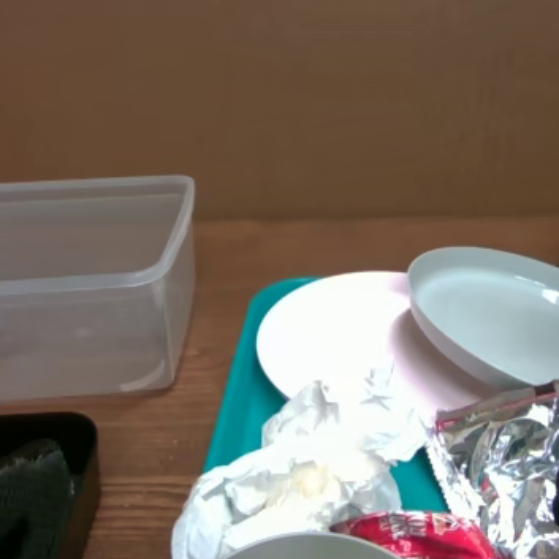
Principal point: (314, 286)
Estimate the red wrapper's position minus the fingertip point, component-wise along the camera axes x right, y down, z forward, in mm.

(56, 84, 142)

